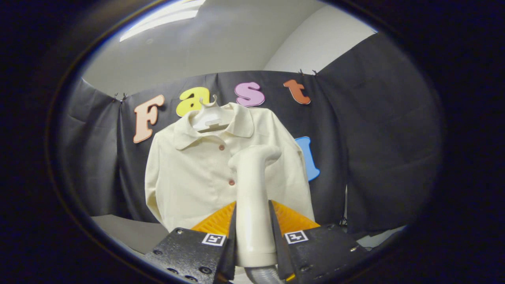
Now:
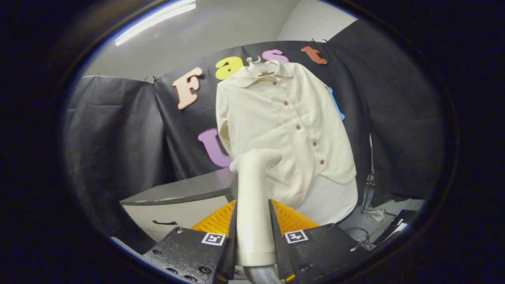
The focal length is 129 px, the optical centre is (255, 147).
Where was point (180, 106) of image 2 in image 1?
[135, 140]
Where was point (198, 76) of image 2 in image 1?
[158, 107]
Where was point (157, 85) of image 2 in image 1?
[124, 105]
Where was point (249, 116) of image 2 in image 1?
[179, 195]
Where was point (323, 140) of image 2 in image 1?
hidden
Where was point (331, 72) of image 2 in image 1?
[312, 115]
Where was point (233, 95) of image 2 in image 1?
[165, 159]
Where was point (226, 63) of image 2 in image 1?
[192, 95]
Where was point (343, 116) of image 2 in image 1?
[316, 172]
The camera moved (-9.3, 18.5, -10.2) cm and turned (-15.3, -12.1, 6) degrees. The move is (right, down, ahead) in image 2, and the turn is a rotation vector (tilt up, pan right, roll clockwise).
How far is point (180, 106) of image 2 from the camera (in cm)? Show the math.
Same point in image 1: (135, 140)
Lens distortion: too large to triangulate
Depth by eye: about 76.5 cm
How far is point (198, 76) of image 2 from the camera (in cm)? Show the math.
Same point in image 1: (158, 107)
Lens distortion: too large to triangulate
Depth by eye: about 76.1 cm
